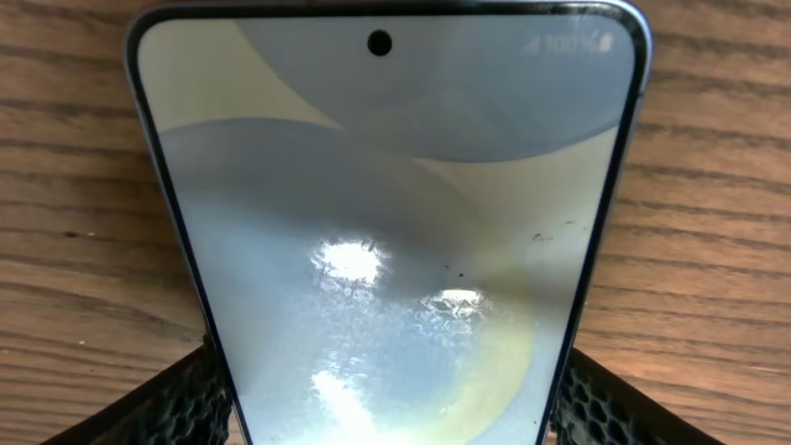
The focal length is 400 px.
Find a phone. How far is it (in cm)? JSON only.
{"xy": [388, 140], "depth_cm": 6.3}
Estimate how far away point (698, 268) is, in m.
0.095
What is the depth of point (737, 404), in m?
0.123
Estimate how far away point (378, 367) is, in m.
0.085
